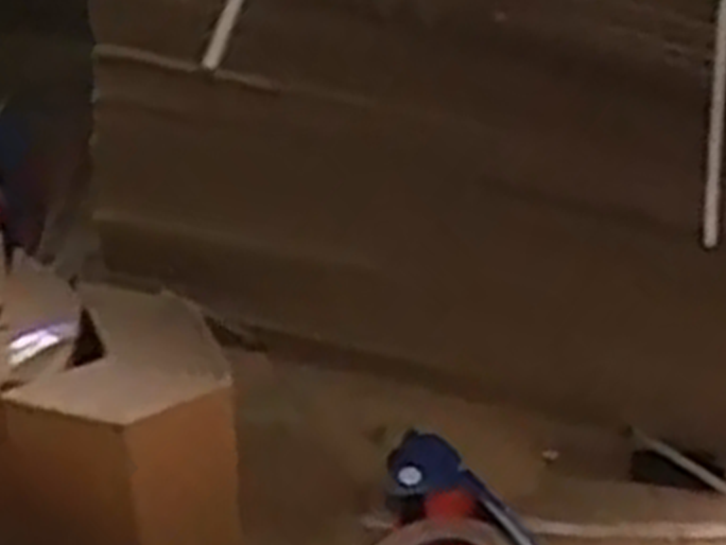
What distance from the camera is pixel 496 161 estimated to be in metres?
0.781

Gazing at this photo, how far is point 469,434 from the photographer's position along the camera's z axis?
3.008 feet

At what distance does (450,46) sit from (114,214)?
0.281m

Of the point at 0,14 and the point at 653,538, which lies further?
the point at 0,14

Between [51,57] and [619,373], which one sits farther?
[51,57]

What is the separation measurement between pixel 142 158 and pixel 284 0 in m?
0.168

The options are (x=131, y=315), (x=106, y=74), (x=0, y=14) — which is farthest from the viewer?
(x=0, y=14)

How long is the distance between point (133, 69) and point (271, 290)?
0.557 feet

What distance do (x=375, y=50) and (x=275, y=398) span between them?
27.0 centimetres

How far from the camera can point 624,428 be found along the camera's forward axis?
926 mm

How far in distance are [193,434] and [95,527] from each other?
76 mm

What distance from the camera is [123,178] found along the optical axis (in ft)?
2.916

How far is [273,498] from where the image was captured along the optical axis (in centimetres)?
86.4

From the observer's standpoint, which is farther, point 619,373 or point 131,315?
point 619,373

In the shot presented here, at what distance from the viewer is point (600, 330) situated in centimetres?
87.6

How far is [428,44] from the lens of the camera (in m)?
0.730

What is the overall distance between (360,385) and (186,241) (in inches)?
5.76

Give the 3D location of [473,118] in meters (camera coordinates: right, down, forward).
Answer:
(0.059, -0.082, 0.759)

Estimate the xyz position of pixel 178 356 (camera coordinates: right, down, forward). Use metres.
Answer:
(-0.095, 0.043, 0.747)

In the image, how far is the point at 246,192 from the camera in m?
0.866

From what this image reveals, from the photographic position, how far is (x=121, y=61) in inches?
32.91

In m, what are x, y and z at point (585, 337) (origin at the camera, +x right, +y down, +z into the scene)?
(0.137, 0.040, 0.880)

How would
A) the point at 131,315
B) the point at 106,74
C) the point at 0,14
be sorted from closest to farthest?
the point at 131,315
the point at 106,74
the point at 0,14
